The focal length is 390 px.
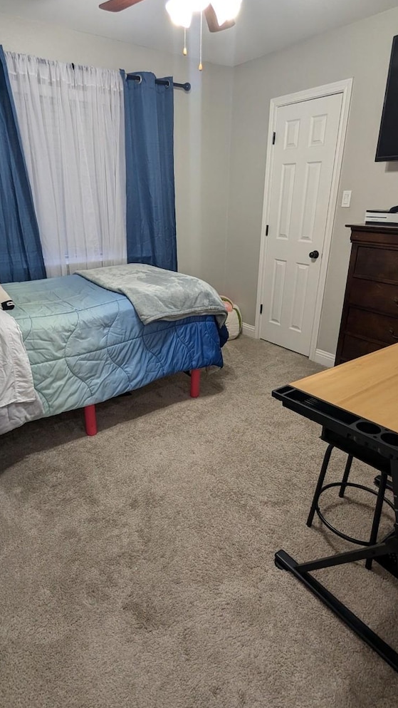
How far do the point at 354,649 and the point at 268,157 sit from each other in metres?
3.51

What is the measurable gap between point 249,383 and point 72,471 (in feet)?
4.96

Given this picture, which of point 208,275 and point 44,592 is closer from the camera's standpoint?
point 44,592

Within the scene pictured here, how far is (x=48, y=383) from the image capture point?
2.07m

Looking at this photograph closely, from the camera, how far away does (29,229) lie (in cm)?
288

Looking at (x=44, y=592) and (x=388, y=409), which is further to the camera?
(x=44, y=592)

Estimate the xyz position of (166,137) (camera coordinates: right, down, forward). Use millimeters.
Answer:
(-278, -1862, 3372)

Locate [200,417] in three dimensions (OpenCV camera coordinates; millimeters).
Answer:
(8, 419, 2627)

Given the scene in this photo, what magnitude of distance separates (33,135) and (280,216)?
2.10 m

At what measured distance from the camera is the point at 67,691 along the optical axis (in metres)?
1.17

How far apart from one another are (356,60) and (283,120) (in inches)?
27.7

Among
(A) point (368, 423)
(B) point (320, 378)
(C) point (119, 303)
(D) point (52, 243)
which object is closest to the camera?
(A) point (368, 423)

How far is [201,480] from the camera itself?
2.05 meters

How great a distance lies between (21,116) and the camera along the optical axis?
8.88 ft

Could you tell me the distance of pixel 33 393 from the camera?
197 centimetres

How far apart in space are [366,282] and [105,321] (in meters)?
1.61

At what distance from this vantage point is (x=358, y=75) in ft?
9.12

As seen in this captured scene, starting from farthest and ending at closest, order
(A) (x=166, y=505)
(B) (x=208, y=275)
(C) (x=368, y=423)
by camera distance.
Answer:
1. (B) (x=208, y=275)
2. (A) (x=166, y=505)
3. (C) (x=368, y=423)

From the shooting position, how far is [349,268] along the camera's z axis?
254 cm

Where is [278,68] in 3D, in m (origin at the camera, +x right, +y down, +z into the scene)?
(0.66, -2.38, 3.27)

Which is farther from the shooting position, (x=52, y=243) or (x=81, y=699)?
(x=52, y=243)

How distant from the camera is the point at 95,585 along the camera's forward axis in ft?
4.90

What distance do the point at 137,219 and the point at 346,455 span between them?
97.5 inches
